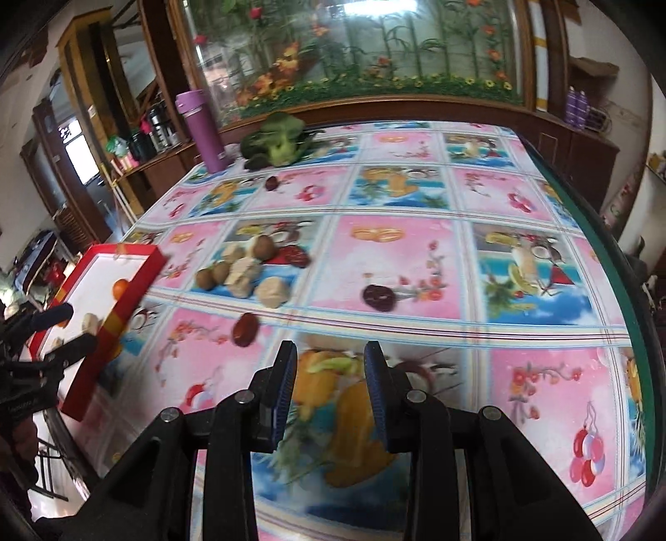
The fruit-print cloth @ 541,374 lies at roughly 12.6 cm from the camera.
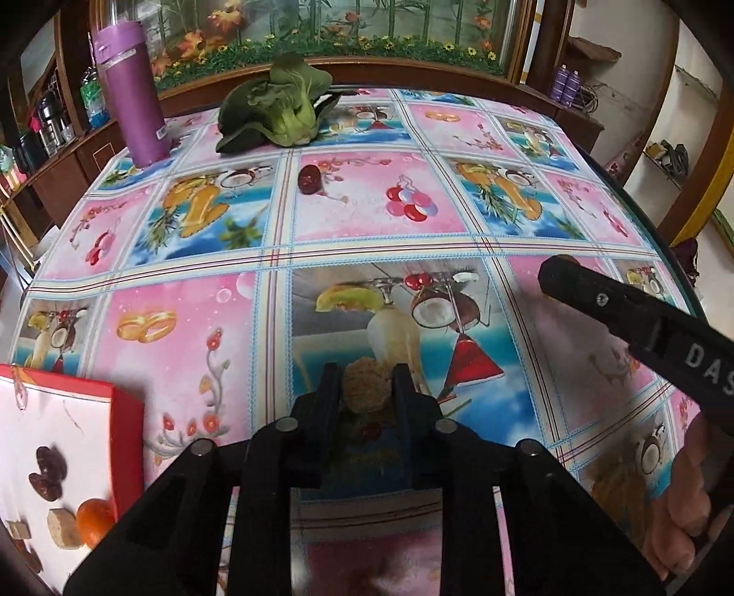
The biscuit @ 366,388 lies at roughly 10.9 cm from the camera.
